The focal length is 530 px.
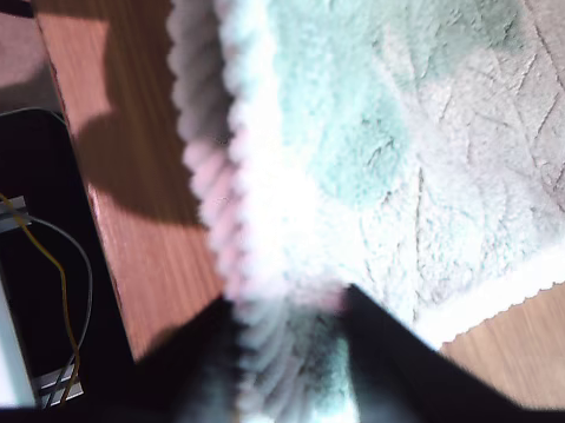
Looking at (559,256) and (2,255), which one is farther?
(2,255)

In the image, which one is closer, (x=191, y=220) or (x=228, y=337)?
(x=228, y=337)

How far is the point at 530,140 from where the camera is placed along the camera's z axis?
0.591 ft

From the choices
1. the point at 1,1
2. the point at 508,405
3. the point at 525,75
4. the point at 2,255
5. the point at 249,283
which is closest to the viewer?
the point at 508,405

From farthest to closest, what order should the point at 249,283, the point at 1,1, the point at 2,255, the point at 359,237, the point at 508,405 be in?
1. the point at 1,1
2. the point at 2,255
3. the point at 359,237
4. the point at 249,283
5. the point at 508,405

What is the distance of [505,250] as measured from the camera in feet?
0.568

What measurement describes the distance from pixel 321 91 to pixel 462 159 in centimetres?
5.2

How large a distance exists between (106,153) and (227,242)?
7.9 cm

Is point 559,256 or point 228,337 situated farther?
point 559,256

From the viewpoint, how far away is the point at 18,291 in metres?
0.726

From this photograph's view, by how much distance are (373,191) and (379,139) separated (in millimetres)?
17

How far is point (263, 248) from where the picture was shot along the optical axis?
0.098 m

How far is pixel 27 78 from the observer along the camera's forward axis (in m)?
0.899

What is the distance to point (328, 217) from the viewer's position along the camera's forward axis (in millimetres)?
161

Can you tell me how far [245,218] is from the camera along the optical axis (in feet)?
0.314

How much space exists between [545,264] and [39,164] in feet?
2.357

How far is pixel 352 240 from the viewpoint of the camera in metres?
0.161

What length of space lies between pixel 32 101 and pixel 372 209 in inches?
34.50

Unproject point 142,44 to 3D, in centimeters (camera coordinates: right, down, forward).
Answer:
(-4.5, -5.3, 16.8)

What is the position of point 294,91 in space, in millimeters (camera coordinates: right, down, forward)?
(4, -37, 163)

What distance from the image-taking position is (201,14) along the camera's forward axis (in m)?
0.087

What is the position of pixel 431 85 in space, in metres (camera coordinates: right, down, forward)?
(0.049, -0.041, 0.174)

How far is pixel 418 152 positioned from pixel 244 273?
91 mm
